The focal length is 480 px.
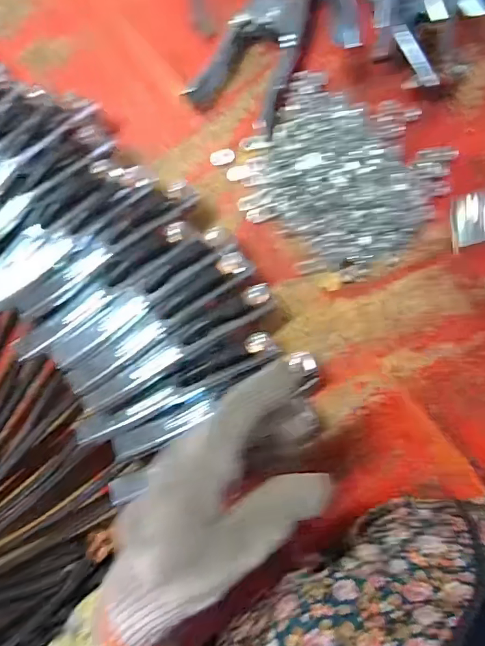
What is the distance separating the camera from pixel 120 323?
376 millimetres

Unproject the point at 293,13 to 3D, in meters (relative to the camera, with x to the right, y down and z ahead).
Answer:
(0.042, -0.252, 0.389)

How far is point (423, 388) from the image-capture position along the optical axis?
1.325ft

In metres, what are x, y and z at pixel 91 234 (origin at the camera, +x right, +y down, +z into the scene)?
(-0.123, -0.073, 0.392)

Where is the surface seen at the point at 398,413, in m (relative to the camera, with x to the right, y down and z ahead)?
(0.133, 0.077, 0.408)

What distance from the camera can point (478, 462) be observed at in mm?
396

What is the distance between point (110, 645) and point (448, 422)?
29.7cm

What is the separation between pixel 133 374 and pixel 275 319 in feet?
0.423

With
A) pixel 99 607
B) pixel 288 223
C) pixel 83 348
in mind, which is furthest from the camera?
pixel 288 223

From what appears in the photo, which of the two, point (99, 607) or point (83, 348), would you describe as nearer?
point (99, 607)

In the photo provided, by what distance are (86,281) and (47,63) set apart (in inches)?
8.77

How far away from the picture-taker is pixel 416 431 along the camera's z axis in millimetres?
405

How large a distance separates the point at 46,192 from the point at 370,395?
12.75 inches

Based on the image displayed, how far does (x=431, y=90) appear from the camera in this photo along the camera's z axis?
391mm

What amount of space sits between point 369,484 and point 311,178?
0.863 feet

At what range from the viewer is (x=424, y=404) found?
15.92 inches

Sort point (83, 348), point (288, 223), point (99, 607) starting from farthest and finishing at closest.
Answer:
point (288, 223), point (83, 348), point (99, 607)

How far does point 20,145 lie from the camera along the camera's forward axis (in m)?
0.404

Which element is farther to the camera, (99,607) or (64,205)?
(64,205)

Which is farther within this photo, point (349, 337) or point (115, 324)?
point (349, 337)

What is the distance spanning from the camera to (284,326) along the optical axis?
0.416 m

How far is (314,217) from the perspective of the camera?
400 millimetres

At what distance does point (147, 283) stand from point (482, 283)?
0.282 metres
